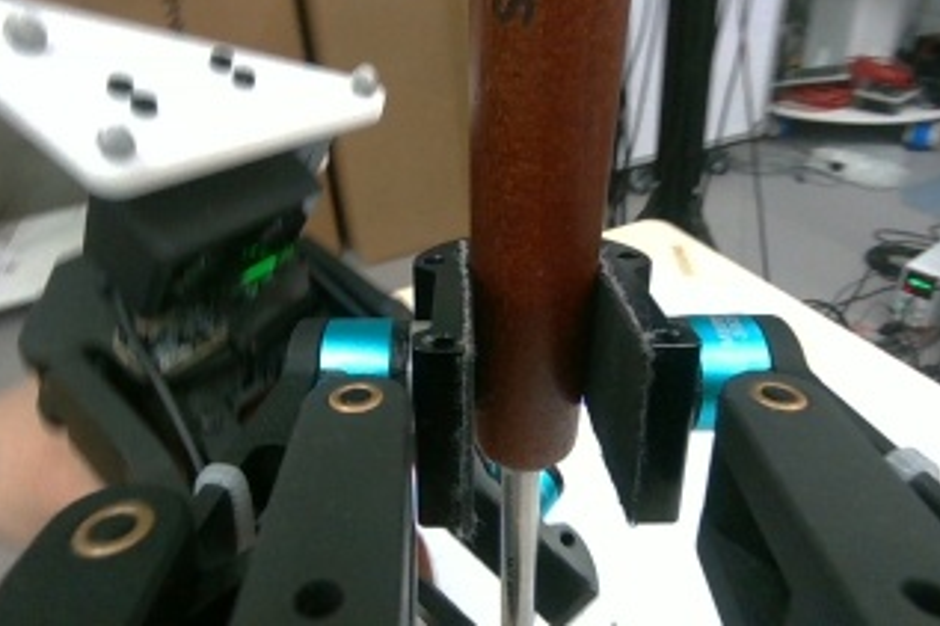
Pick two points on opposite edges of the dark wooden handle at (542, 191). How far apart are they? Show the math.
Real size ≈ 1.7 cm
Edge pixels: (472, 191), (603, 191)
Size in pixels = 603 - 472 = 131 px
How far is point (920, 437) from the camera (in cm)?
42.3
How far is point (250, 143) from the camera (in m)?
0.115
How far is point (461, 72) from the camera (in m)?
1.851
